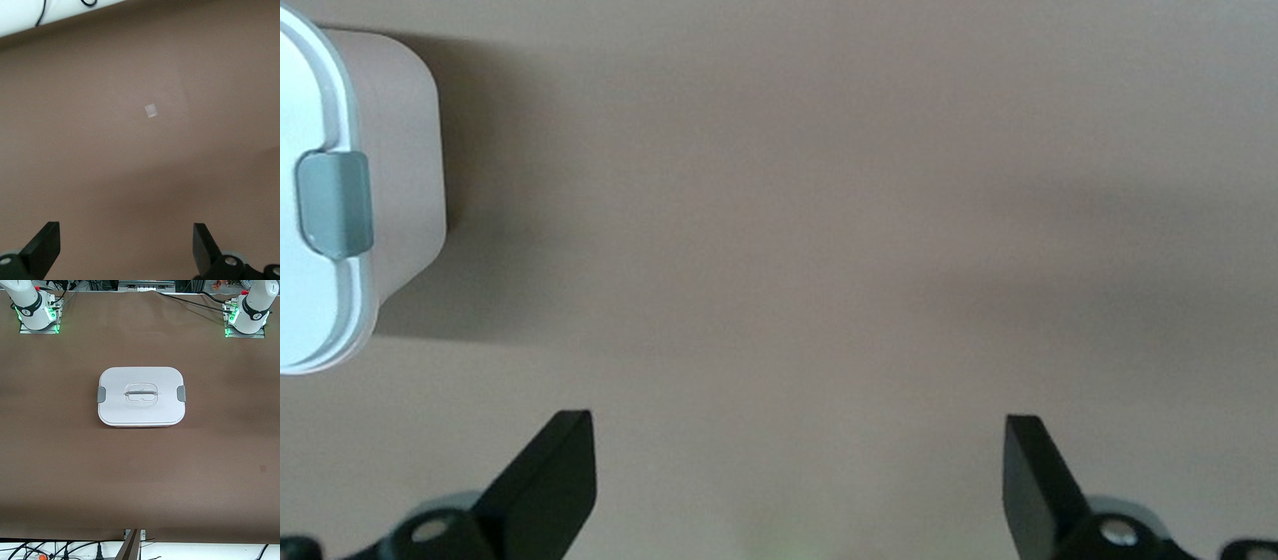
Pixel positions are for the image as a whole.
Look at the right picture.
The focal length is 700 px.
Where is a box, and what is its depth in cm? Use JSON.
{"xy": [325, 194], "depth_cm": 41.2}
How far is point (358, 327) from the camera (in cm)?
44.5
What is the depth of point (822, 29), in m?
0.540
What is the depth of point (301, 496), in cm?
64.5
